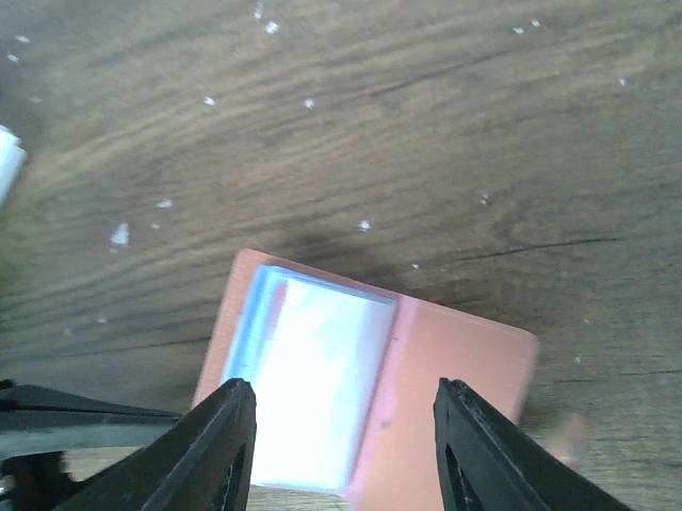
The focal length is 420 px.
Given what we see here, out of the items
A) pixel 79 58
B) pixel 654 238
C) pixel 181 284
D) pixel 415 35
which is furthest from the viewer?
pixel 79 58

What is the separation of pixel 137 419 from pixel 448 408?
0.143 m

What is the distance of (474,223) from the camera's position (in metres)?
0.205

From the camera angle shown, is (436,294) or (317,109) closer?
(436,294)

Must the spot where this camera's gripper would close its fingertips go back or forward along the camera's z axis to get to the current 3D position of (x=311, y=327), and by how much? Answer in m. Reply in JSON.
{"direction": "forward", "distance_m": 0.089}

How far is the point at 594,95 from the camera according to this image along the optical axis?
0.641ft

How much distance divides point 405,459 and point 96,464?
0.204 meters

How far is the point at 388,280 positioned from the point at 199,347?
0.122m

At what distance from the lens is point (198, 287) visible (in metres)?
0.257

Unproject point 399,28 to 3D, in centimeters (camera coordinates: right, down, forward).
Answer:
(3.5, -13.1, 23.8)

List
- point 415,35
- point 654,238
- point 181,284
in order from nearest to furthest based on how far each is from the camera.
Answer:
point 654,238 → point 415,35 → point 181,284

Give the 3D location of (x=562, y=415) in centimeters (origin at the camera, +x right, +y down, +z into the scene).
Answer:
(9.7, 7.0, 17.9)

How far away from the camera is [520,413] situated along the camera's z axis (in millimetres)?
184

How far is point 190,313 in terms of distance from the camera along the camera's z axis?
0.256 meters

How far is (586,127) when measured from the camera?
0.194m

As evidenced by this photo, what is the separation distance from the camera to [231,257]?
0.826ft

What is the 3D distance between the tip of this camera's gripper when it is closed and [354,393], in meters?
0.099

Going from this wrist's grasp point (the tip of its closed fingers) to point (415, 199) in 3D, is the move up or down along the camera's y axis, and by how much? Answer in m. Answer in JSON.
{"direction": "up", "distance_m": 0.064}

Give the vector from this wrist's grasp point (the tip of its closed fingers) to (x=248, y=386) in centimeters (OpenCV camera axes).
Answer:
(-2.2, -0.4, 0.0)

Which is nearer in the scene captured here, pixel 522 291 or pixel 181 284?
pixel 522 291

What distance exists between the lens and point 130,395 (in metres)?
0.261

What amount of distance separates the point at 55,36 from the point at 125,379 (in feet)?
0.984

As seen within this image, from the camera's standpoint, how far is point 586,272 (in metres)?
0.185

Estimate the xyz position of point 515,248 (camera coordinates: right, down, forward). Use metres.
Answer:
(0.084, -0.003, 0.197)

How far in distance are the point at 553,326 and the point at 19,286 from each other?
14.35 inches

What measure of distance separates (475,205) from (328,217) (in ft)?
0.258
